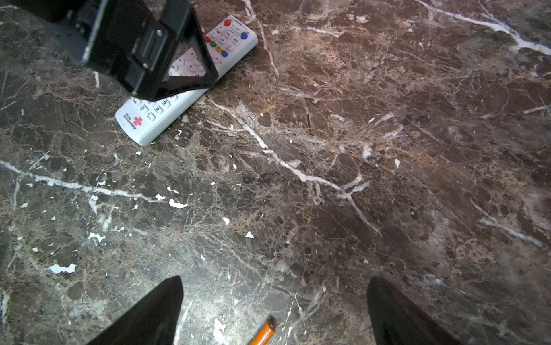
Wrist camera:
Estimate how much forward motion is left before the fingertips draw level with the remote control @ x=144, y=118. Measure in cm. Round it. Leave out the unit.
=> 16
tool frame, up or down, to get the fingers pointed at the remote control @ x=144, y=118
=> up
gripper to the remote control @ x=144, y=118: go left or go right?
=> left
